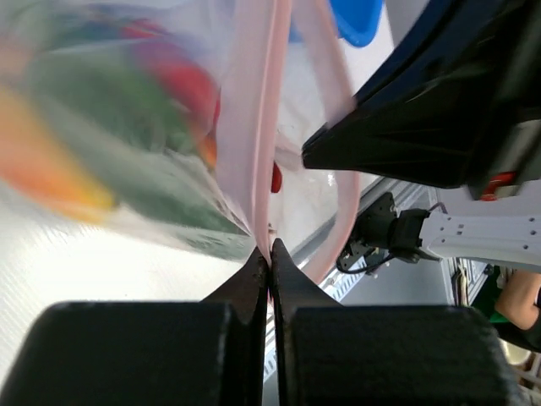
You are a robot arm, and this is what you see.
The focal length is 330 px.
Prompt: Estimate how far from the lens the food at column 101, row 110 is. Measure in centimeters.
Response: 33.9 cm

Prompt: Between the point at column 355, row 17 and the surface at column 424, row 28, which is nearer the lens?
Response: the surface at column 424, row 28

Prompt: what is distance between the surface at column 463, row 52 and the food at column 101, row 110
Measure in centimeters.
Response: 33.3 cm

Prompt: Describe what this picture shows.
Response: A black gripper pinches the edge of a clear plastic bag holding colorful items on a white surface, with another black gripper close by on the right.

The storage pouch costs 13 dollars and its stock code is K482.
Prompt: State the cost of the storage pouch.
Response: 13 dollars

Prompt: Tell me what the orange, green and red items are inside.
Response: A clear plastic bag

